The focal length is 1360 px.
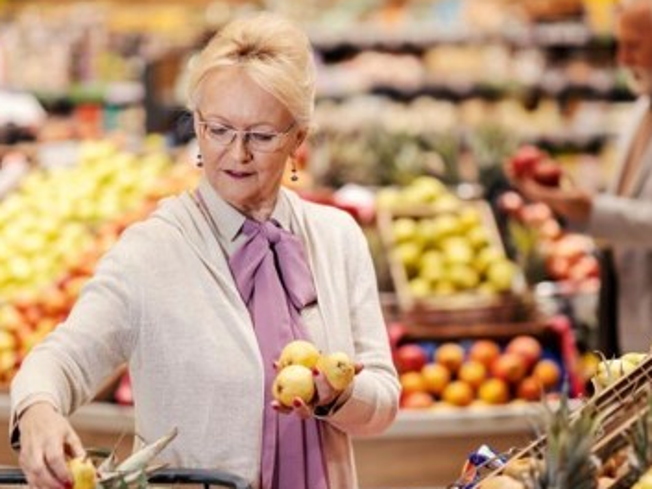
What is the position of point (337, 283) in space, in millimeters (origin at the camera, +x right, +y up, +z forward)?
(22, -77, 2684)

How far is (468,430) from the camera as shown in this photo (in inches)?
159

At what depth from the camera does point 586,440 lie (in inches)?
74.0

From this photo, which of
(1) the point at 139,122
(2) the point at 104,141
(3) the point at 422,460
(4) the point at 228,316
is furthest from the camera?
(1) the point at 139,122

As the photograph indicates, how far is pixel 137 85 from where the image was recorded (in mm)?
9403

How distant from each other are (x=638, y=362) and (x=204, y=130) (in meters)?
0.88

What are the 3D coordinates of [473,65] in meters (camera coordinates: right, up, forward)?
(1.04, 1.26, 9.54)

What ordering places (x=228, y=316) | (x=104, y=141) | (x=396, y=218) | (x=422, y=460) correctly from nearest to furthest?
(x=228, y=316), (x=422, y=460), (x=396, y=218), (x=104, y=141)

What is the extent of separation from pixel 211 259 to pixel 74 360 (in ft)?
1.05

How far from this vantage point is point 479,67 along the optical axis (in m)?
9.52

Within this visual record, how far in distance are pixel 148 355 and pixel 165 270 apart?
0.16m

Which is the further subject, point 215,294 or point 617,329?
point 617,329

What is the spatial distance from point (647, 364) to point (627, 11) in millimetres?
2339

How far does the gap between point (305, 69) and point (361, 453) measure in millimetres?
1738

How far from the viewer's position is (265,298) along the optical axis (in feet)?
8.35

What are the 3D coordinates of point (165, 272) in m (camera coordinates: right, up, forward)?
(-0.30, -0.05, 2.51)

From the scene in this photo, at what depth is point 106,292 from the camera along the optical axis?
8.20 ft

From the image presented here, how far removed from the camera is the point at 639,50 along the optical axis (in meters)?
4.24

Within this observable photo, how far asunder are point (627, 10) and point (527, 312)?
3.44ft

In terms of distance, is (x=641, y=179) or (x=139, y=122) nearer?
(x=641, y=179)

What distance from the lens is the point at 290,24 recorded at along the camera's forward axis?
255 cm

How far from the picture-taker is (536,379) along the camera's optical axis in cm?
421

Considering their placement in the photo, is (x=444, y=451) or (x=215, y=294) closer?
(x=215, y=294)
